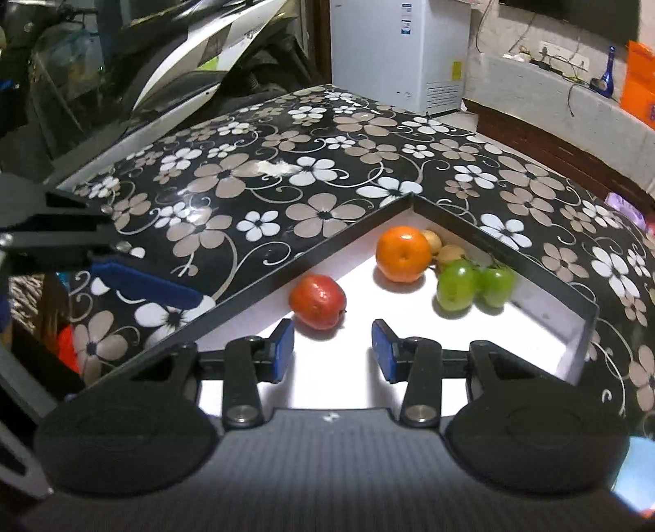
> In photo terms, if a rope tied to the black-rimmed white tray @ (545, 327) is pulled rightwards, does the black-rimmed white tray @ (545, 327) move toward the centre or away from the centre?
away from the centre
> If the scooter @ (164, 61) is tapped gently on its right side as the camera sees it, so it shifts a bit, are the red fruit @ (318, 302) and the scooter @ (164, 61) further apart or closer together afterwards?
further apart
> If the scooter @ (164, 61) and the white freezer @ (399, 53) were both pushed leftward across the camera's view, which of the white freezer @ (399, 53) or the scooter @ (164, 61) would be in the lead?
the scooter
> If the scooter @ (164, 61) were picked up and set down right beside the white freezer @ (399, 53), would it have moved mostly away from the camera or toward the camera?
away from the camera
> If a hand at the photo's centre retreats from the black-rimmed white tray @ (545, 327), does it go right or left?
left
> Is the sign of range_to(the scooter @ (164, 61)) minus range_to(the white freezer @ (399, 53)) positive or negative?
negative
